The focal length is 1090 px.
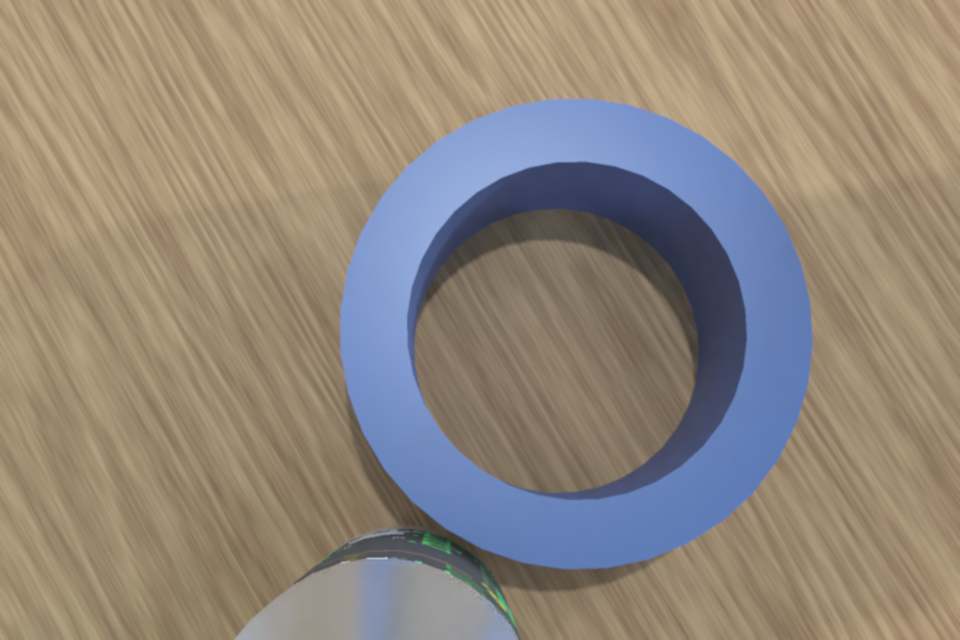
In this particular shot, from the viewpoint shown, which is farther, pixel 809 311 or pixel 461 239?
pixel 461 239

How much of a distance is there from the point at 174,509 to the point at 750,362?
150mm

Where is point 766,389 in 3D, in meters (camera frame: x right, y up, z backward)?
(0.064, -0.015, -0.242)

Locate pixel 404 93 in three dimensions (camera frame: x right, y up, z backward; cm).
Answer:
(-2.1, 6.2, -29.8)

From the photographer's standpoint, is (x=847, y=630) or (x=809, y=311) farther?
(x=847, y=630)

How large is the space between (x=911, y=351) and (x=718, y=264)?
0.07m

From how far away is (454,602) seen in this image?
6.85 inches

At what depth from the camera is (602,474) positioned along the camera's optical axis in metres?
0.29

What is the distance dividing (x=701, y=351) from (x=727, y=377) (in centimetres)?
3.3

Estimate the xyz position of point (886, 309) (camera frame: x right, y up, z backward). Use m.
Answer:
(0.110, 0.003, -0.294)

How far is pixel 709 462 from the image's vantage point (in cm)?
23.9

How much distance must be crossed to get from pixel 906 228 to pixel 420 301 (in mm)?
134

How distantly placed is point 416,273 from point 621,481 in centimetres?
7.8

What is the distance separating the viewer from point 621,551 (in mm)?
236

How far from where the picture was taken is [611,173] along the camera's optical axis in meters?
0.25

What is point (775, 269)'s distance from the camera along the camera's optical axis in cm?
24.5

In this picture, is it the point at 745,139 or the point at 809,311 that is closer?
the point at 809,311

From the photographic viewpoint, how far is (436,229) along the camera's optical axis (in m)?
0.24

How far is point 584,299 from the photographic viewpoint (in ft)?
0.96

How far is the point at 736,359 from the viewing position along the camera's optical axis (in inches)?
9.83

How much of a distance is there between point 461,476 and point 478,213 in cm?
6.9
